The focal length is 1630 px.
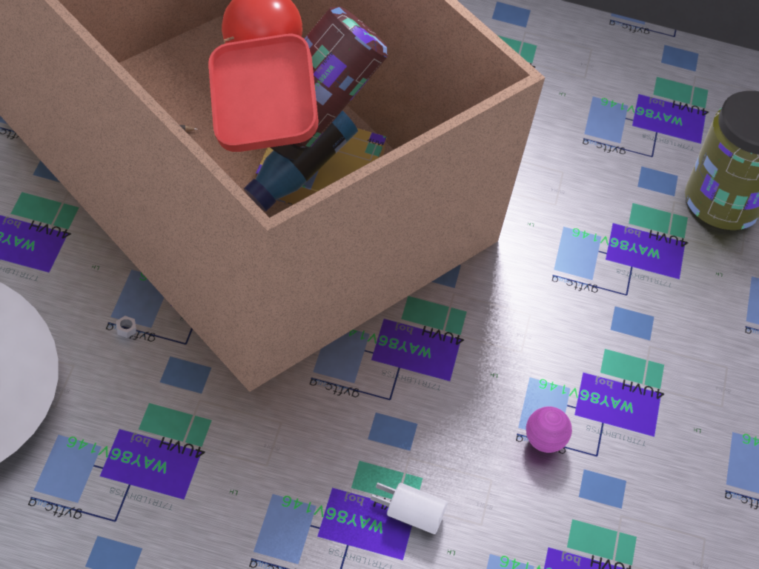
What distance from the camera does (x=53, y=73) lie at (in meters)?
1.430

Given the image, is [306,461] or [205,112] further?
[205,112]

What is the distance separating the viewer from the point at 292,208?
1.264 meters

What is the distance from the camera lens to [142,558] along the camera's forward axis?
130.8cm

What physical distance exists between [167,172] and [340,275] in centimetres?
17.0

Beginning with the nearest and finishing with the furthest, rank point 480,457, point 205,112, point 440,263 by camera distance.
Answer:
point 480,457 → point 440,263 → point 205,112

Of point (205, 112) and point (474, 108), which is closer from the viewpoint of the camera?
point (474, 108)

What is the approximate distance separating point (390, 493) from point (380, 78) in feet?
1.407

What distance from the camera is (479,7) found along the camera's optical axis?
69.37 inches

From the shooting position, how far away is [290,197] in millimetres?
1545

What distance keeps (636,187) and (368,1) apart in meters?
0.331

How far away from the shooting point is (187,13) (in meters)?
1.660

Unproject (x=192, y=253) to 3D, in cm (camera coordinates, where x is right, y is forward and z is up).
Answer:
(-15.8, 137.7, 2.7)

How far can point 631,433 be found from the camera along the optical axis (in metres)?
1.443

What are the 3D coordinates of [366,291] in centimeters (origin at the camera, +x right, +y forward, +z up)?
(-1.1, 144.0, -0.6)

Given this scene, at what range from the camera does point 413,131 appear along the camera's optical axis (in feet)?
5.152

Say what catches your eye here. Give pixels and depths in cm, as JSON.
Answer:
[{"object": "ball", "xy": [548, 429], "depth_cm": 139.0}, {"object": "plug", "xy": [413, 507], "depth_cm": 133.9}]

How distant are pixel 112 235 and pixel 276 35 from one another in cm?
24.5
